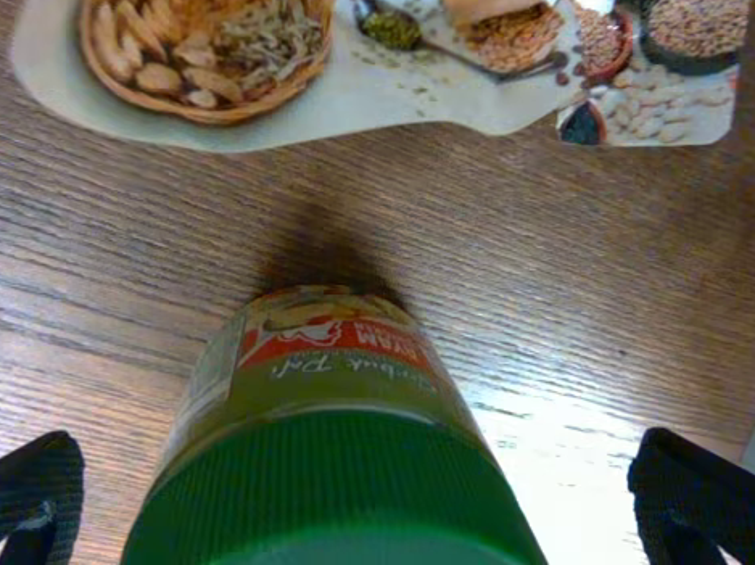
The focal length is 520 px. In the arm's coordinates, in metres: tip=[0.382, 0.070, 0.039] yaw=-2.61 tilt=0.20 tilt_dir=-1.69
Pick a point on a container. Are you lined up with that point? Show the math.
Container: pixel (330, 467)
Where the gripper would land: (350, 344)
Gap right in the image ≈ -0.008 m
Gap up in the image ≈ 0.018 m, ignoring height (the point only appears below the landing spot because of the viewpoint)
Image right, in the arm's axes = (cos(yaw), sin(yaw)) = (cos(-2.61), sin(-2.61)) = (-0.862, -0.507)
Image up, in the arm's axes = (-sin(yaw), cos(yaw)) = (0.507, -0.862)
Move = gap right * image right + gap up * image up = -0.008 * (-0.862, -0.507) + 0.018 * (0.507, -0.862) = (0.016, -0.011) m
New position = tip + move = (0.382, 0.070) + (0.016, -0.011) = (0.398, 0.059) m
Length of the move = sqrt(0.016^2 + (-0.011)^2) = 0.019 m
Lined up (within 0.02 m)? 0.019 < 0.02, so yes
